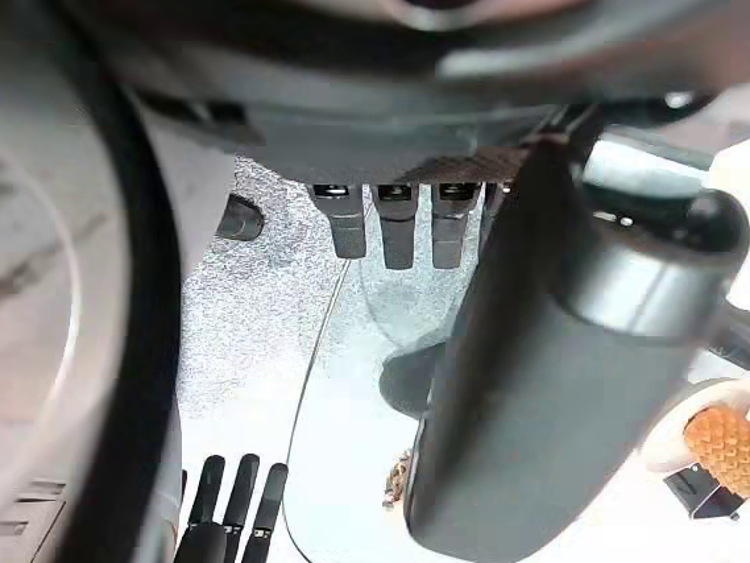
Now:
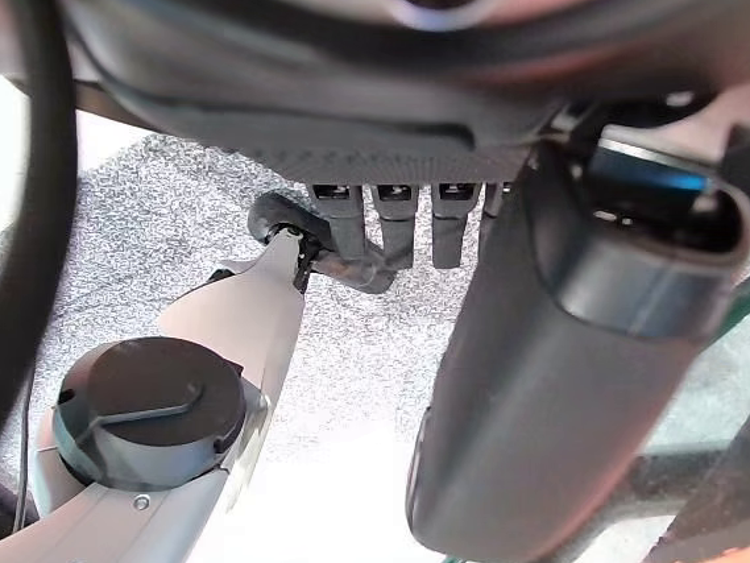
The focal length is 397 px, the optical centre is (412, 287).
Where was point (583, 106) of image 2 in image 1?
on the gripper
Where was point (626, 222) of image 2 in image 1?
on the gripper
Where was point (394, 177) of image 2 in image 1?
on the gripper
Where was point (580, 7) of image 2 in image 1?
on the gripper
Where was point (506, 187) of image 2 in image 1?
on the gripper
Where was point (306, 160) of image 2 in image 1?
on the gripper
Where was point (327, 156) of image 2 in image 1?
on the gripper
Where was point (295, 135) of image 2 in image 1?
on the gripper
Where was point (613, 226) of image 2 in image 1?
on the gripper
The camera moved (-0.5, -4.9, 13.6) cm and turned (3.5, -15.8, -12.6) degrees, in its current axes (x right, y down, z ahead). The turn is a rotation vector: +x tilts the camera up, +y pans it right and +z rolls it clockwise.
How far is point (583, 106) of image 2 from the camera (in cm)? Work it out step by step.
Match in image 1: it moves with the camera, so can't triangulate
Depth ≈ 5.1 cm
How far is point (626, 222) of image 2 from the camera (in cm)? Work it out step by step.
Match in image 1: it moves with the camera, so can't triangulate
Depth ≈ 4.4 cm
